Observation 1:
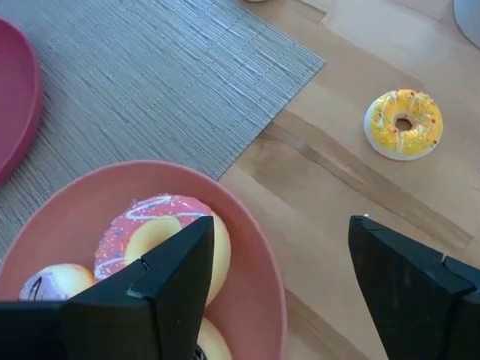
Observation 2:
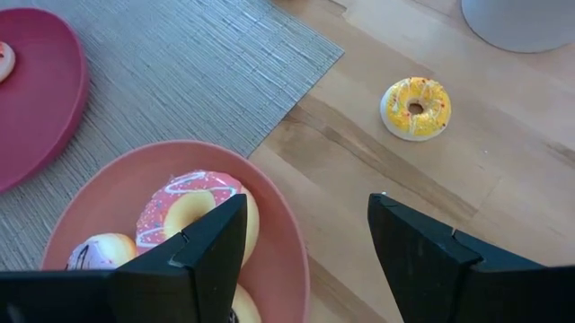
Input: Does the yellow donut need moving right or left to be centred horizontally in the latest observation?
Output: left
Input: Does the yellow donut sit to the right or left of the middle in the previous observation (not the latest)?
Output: right
